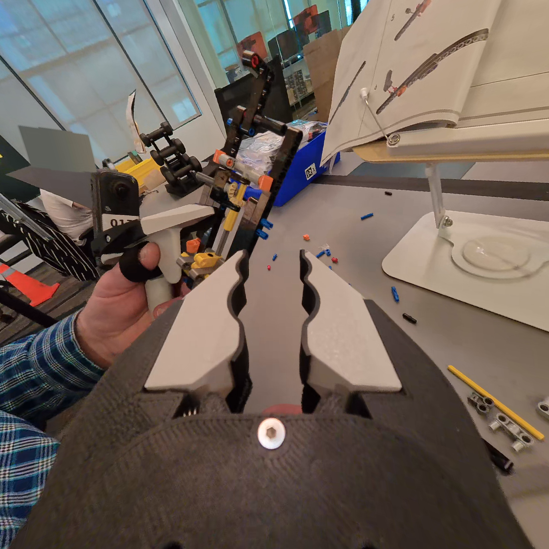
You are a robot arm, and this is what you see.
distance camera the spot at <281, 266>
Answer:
45.3cm
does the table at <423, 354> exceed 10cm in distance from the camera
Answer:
nope
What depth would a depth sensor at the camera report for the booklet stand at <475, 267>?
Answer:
29.1cm
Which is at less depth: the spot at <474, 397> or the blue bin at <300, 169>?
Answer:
the spot at <474, 397>
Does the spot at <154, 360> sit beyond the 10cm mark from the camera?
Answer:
nope
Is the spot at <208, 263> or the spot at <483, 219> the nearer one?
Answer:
the spot at <208, 263>
